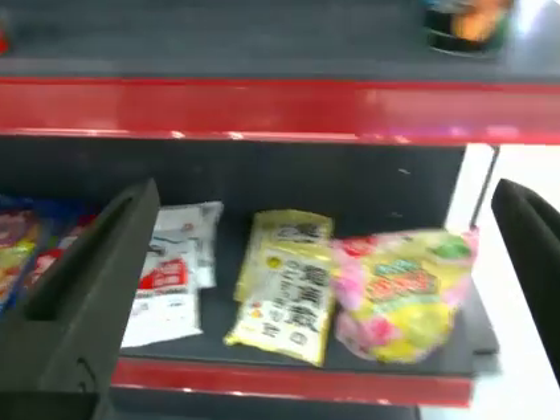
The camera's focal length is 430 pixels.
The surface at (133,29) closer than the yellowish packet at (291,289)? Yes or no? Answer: yes
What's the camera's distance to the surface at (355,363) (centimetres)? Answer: around 58.4 cm
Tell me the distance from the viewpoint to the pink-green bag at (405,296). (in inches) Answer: around 20.6 in
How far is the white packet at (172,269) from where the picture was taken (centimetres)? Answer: around 66.0 cm
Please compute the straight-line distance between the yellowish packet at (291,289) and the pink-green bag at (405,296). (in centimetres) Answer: around 18.4 cm
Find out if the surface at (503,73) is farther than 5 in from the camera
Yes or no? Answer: yes
